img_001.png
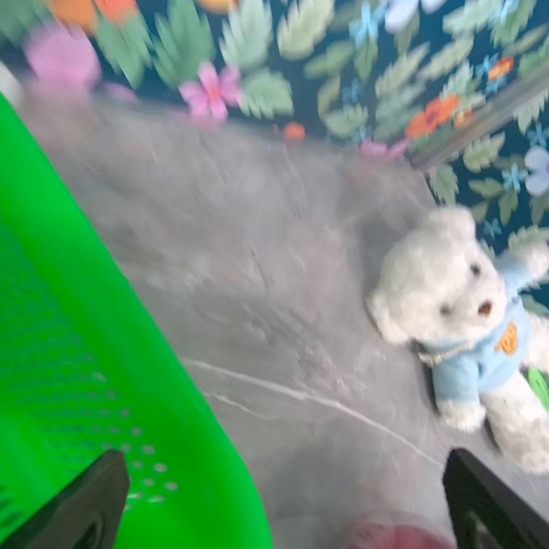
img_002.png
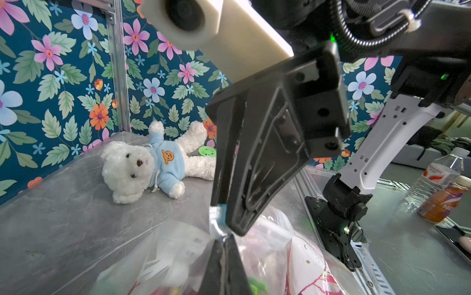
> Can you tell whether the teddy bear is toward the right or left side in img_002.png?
Left.
